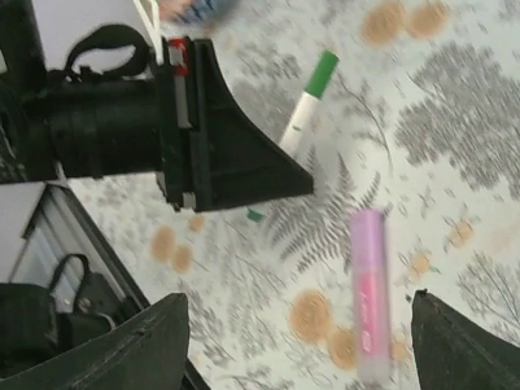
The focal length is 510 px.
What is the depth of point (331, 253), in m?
0.390
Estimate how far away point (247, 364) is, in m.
0.422
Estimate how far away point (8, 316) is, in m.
0.444
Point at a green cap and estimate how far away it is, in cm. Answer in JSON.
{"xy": [320, 78], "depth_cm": 32.7}
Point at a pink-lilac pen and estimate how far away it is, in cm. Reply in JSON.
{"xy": [370, 271], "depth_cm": 34.6}
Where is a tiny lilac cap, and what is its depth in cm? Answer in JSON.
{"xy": [370, 220], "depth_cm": 35.3}
